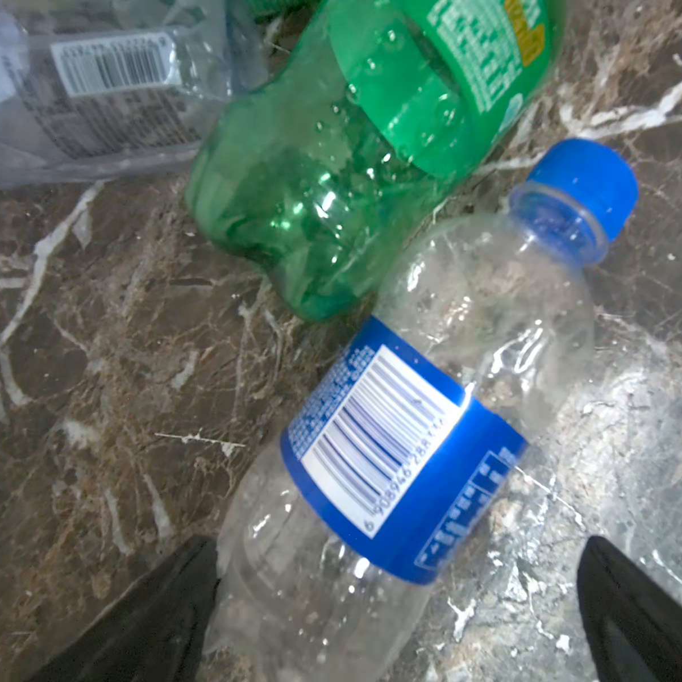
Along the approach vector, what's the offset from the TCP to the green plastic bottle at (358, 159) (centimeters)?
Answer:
4.4
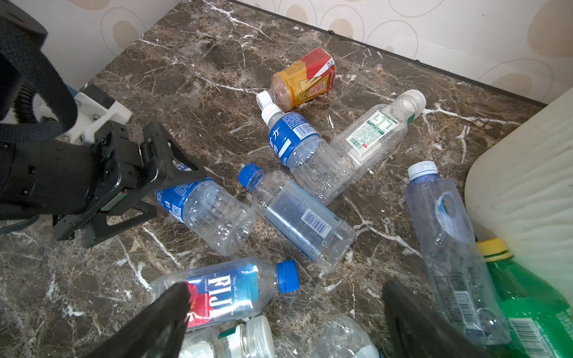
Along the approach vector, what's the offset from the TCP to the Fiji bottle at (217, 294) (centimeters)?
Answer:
7.1
